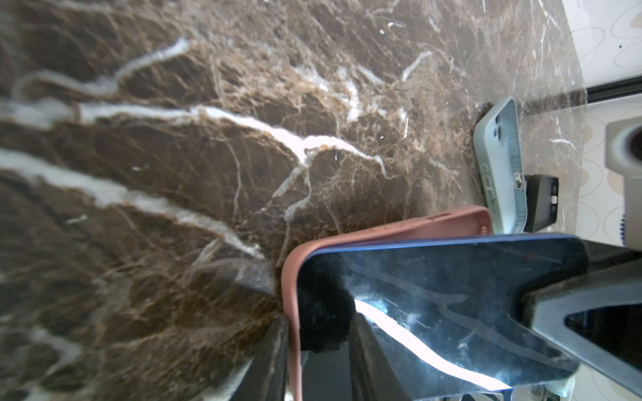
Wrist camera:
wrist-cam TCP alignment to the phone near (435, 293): Right 2.2 inches, then up 0.2 inches
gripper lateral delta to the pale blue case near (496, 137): Right 7.1 inches
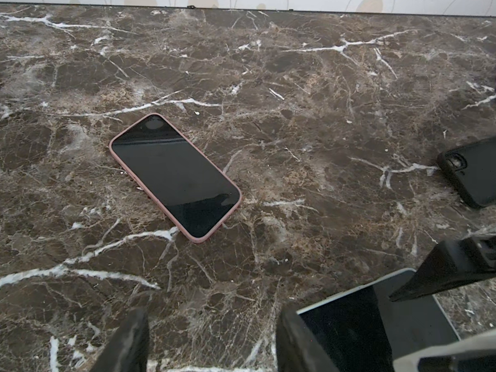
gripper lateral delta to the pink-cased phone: Left 0.5 inches
